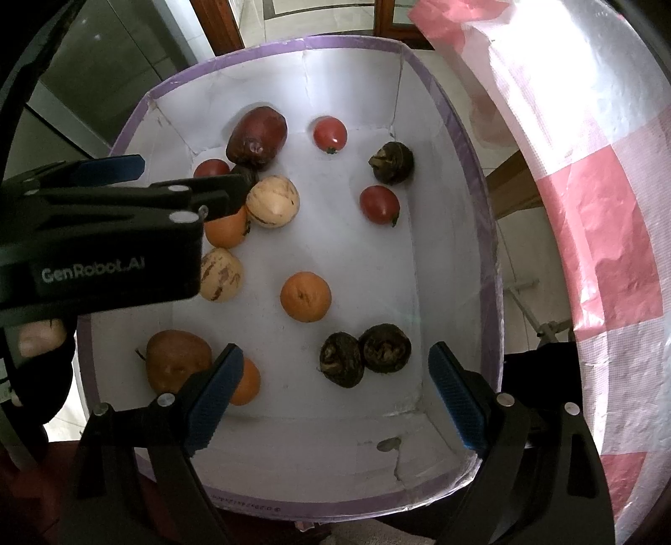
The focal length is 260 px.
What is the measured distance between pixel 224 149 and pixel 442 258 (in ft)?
0.809

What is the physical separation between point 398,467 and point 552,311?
2.677 ft

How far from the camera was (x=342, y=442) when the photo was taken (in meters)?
0.155

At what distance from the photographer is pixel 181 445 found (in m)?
0.050

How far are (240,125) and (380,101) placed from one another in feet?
0.428

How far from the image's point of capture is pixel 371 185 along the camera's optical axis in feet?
0.675

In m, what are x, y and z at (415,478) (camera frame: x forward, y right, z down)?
(0.097, 0.040, 0.102)

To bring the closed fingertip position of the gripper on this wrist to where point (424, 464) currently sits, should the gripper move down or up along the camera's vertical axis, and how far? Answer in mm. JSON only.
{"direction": "down", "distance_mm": 67}

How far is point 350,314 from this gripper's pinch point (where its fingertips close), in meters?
0.076

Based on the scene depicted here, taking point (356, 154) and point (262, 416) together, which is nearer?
point (262, 416)

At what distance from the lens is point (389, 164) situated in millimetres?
196

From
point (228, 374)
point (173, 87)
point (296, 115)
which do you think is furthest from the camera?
point (296, 115)

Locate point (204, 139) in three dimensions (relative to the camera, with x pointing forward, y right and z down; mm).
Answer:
(226, -146, -151)

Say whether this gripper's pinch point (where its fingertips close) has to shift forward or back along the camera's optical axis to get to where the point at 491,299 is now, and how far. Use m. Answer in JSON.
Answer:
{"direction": "back", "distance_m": 0.032}

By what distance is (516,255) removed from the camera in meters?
0.641

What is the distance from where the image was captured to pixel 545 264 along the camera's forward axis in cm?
63.1

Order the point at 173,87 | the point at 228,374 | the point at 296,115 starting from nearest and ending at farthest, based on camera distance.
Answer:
the point at 228,374 < the point at 173,87 < the point at 296,115

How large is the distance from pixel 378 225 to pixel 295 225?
7.2 cm

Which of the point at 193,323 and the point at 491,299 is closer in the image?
the point at 491,299

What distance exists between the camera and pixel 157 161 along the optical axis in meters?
0.181

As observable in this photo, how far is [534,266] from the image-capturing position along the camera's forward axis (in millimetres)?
632

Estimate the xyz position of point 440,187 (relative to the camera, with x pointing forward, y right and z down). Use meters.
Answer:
(0.150, 0.066, -0.058)

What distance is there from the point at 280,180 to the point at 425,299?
14.5 cm

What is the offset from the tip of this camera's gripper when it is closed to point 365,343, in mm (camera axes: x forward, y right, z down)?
(54, 19, 11)

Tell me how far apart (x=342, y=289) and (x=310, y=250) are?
4.2 centimetres

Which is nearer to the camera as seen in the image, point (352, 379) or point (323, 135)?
point (352, 379)

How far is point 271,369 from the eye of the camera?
19.8 centimetres
